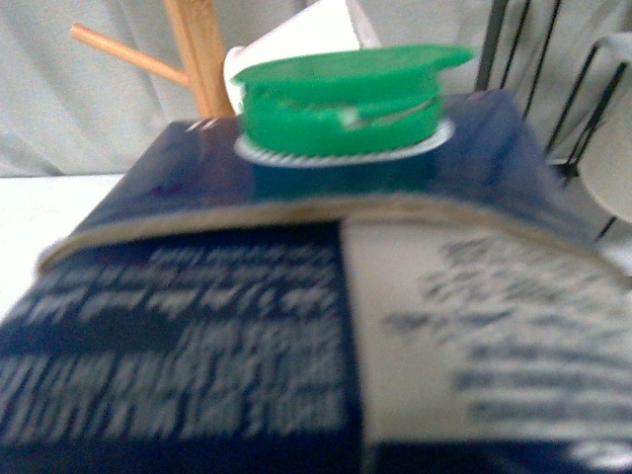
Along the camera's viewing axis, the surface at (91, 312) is 3 in out.
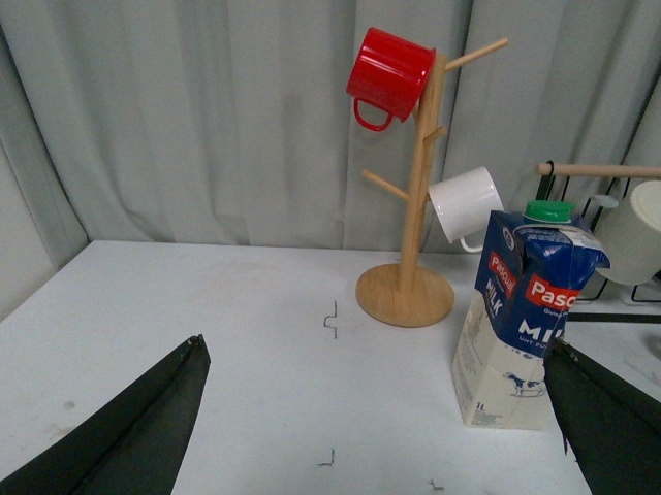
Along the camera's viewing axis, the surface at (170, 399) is 3 in out.
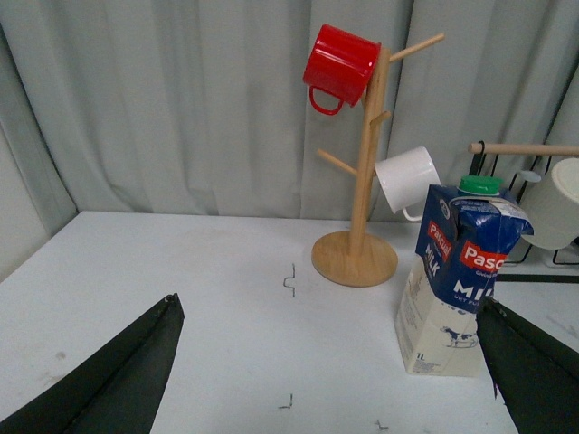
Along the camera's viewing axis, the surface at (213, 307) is 18 in out.
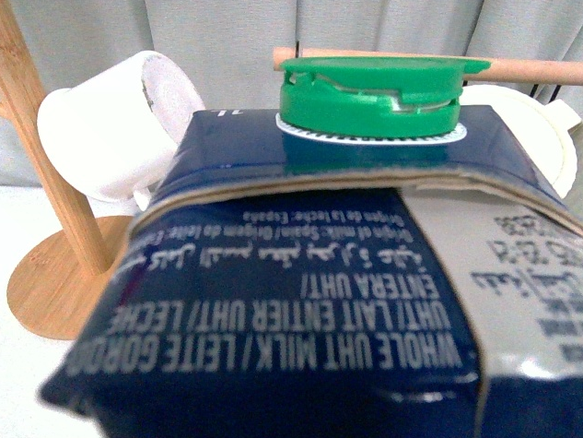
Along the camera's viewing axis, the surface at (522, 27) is 10 in out.
